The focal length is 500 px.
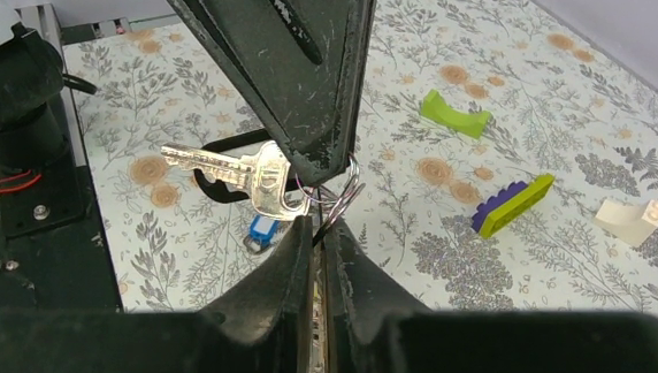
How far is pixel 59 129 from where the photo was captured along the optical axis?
0.502 m

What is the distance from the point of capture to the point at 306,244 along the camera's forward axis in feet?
0.385

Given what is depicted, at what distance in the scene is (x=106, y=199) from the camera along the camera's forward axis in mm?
488

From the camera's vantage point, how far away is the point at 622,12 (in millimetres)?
710

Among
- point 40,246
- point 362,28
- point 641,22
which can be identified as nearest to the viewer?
point 362,28

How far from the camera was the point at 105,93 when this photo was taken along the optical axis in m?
0.587

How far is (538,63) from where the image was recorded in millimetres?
690

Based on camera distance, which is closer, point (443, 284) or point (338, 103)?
point (338, 103)

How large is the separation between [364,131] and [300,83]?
43.9 cm

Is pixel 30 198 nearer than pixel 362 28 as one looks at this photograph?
No

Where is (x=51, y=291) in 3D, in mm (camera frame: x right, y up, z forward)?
(-235, -89, 419)

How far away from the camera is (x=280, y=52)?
140 millimetres

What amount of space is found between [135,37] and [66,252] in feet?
1.116

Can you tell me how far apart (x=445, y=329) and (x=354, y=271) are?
6.6cm

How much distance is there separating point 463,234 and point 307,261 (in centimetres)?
41.2

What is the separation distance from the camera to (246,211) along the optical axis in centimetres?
49.1

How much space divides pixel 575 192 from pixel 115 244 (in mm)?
474

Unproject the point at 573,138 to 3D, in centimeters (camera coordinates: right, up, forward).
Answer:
(29.3, 5.8, 59.6)

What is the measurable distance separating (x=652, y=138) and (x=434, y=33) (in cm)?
31.4

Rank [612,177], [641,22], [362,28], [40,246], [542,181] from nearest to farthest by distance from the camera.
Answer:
[362,28] < [40,246] < [542,181] < [612,177] < [641,22]

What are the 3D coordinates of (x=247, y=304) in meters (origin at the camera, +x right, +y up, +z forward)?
(-0.013, -0.019, 0.082)

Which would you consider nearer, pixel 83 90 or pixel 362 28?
pixel 362 28

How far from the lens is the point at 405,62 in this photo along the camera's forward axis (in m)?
0.669
